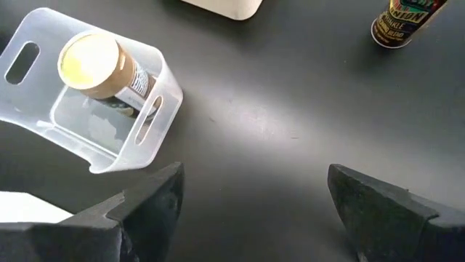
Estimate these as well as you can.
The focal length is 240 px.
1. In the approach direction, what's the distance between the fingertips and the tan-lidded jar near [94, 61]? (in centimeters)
12.5 cm
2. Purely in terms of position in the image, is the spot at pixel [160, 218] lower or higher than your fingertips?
lower
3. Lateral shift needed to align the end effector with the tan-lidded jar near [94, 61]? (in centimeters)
left by 13.8 cm
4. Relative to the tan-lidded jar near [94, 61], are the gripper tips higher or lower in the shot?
lower
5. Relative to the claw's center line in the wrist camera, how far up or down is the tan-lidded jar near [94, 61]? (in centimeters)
up by 4.1 cm
